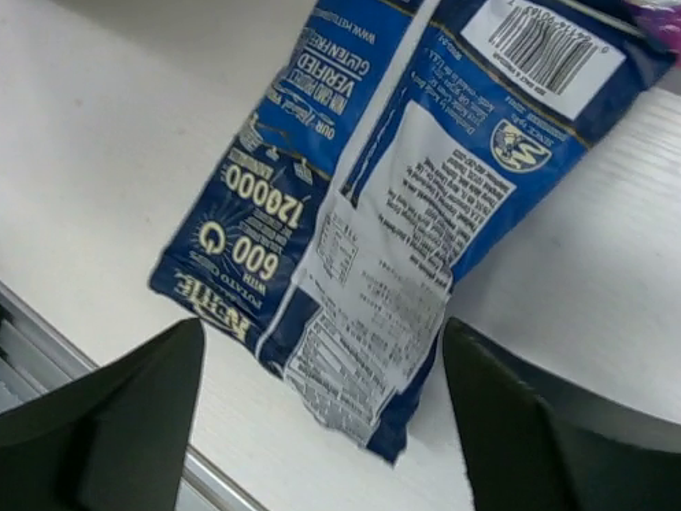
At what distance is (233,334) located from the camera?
25.7 centimetres

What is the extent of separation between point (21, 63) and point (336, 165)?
270mm

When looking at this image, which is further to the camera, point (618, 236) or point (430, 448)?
point (430, 448)

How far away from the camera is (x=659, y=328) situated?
206 millimetres

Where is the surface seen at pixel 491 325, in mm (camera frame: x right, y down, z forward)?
(64, 30, 233)

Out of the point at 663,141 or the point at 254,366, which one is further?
the point at 254,366

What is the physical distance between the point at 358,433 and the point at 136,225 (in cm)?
18.2

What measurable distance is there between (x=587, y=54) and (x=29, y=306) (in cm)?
36.9

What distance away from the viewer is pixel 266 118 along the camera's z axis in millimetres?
226

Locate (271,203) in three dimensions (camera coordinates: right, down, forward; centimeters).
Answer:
(-3.0, -2.3, 23.5)

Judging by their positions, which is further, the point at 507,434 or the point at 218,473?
the point at 218,473

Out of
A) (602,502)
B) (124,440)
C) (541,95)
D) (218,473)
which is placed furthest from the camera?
(218,473)

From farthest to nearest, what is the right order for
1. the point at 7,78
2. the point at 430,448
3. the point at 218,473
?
the point at 7,78 → the point at 218,473 → the point at 430,448

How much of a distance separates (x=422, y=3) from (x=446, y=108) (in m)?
0.038

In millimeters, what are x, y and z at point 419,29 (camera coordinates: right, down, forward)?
(27, -78, 187)

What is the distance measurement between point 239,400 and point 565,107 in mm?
217

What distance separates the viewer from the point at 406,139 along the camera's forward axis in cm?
19.4

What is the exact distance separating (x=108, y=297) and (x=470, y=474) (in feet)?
0.896

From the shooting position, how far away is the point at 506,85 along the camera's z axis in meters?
0.182

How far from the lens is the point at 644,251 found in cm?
20.6

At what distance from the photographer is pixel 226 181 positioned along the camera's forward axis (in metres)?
0.244

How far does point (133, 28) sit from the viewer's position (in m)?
0.305

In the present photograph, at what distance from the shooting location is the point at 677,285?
20.2 cm
